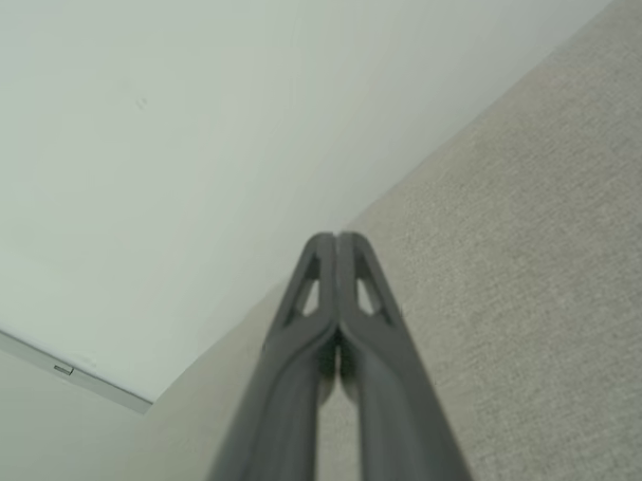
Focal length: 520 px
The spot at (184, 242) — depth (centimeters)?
83.7 cm

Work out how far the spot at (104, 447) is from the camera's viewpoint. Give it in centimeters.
109.1 cm

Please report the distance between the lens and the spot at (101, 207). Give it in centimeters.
81.4 cm

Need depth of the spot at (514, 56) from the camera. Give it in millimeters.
589 mm

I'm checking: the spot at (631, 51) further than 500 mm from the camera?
no

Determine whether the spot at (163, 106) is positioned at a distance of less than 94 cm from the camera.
yes

